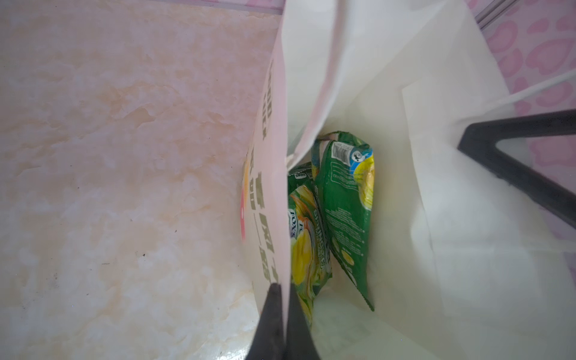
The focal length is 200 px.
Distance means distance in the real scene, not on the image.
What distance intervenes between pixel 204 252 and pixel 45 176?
0.754 ft

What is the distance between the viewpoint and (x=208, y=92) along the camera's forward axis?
0.355 metres

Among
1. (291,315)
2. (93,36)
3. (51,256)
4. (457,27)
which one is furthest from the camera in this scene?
(93,36)

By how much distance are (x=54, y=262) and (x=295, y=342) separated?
1.145 ft

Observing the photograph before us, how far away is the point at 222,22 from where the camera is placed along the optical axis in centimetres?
39.6

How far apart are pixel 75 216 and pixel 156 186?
0.330 ft

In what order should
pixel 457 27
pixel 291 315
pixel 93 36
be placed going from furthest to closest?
pixel 93 36 → pixel 457 27 → pixel 291 315

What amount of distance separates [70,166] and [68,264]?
0.402 feet

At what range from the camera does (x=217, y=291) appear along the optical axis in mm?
287

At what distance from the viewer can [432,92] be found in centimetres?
12.8

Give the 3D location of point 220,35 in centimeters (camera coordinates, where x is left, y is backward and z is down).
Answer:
(11.7, -38.8, -25.9)

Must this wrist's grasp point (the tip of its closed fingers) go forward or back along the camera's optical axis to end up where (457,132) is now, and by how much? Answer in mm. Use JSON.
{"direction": "forward", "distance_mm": 25}

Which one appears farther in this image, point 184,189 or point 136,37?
point 136,37

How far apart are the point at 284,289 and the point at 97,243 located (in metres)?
0.311

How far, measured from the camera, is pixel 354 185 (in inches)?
6.64

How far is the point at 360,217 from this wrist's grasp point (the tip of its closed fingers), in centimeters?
9.7

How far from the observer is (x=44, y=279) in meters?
0.246

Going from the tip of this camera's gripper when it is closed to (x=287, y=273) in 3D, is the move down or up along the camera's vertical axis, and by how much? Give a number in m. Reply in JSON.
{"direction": "up", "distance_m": 0.017}

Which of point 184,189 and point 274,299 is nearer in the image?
point 274,299

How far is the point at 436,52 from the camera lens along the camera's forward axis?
12.2 centimetres

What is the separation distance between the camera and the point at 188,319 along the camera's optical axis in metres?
0.271

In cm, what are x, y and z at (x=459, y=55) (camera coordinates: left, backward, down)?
(-10.2, -11.6, -6.7)

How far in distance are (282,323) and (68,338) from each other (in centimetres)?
33.1

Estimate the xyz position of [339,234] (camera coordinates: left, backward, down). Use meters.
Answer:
(-0.057, -0.197, 0.050)

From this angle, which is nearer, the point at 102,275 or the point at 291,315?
the point at 291,315

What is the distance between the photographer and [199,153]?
0.326 m

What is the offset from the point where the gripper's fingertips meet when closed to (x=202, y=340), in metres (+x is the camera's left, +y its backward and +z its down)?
(0.105, -0.174, 0.151)
